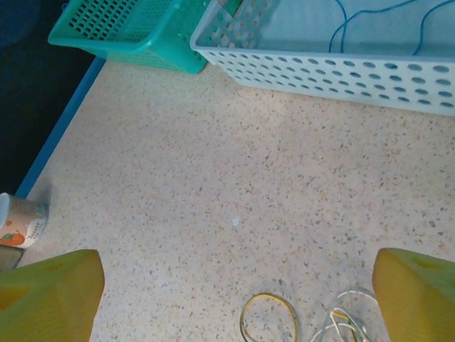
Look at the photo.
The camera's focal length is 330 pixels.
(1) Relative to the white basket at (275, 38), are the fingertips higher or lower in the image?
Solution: The fingertips are lower in the image.
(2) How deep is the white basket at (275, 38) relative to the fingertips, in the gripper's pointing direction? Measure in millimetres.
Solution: 343 mm in the pointing direction.
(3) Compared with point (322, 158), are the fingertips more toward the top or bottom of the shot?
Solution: The fingertips are nearer the bottom of the shot than point (322, 158).
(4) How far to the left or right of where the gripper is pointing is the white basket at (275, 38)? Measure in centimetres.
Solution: Probably 4.9 cm to the right.
